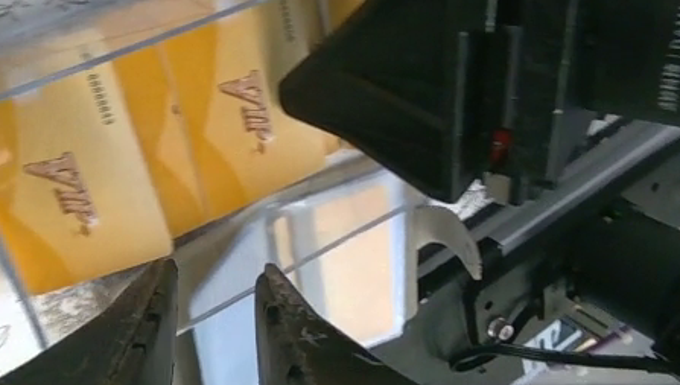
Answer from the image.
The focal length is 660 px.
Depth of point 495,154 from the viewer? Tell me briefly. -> Estimated at 18.0 cm.
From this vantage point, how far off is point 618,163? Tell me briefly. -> Maybe 42.2 cm.
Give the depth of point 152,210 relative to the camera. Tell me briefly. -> Maybe 22.7 cm.
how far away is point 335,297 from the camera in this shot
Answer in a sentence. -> It's about 31.7 cm away.
